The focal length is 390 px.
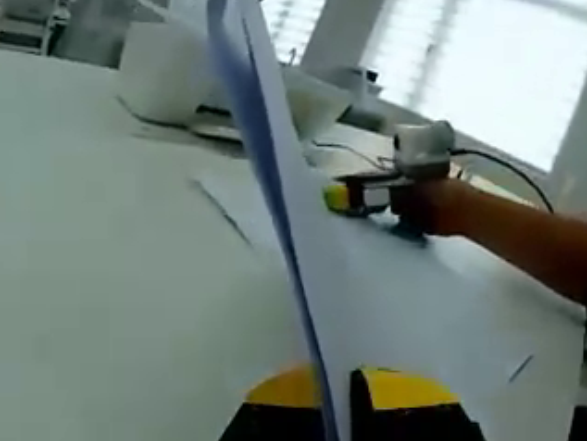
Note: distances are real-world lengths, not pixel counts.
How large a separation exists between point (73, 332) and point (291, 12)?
12.914ft

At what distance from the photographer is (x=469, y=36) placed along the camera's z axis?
2.379 metres

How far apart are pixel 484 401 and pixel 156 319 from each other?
21.7cm

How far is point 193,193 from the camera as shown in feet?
1.308

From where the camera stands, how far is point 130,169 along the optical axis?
0.389 metres

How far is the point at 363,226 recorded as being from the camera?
489 millimetres

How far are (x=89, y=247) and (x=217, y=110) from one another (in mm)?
501

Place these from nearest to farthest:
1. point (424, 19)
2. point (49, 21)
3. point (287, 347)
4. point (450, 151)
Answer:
1. point (287, 347)
2. point (450, 151)
3. point (49, 21)
4. point (424, 19)

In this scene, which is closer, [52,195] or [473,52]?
[52,195]

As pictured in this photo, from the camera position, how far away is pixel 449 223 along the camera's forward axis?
47.3 cm

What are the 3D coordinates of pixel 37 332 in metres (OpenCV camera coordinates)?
(-0.129, 0.058, 0.160)

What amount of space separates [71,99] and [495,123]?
8.264 feet

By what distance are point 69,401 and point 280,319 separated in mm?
149

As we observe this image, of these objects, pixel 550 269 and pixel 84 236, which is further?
pixel 550 269

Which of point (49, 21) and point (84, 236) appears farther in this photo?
point (49, 21)

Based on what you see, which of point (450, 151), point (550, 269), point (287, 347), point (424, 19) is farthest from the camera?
point (424, 19)

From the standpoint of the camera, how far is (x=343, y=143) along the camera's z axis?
1.132m

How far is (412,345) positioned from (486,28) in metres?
2.795

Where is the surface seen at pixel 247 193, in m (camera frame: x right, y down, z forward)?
(-0.054, -0.031, 0.454)

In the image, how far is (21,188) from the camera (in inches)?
10.42

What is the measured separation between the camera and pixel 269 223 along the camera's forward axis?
398 millimetres

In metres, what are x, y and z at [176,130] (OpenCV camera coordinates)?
(-0.190, -0.139, 0.596)

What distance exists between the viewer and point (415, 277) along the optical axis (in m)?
0.394
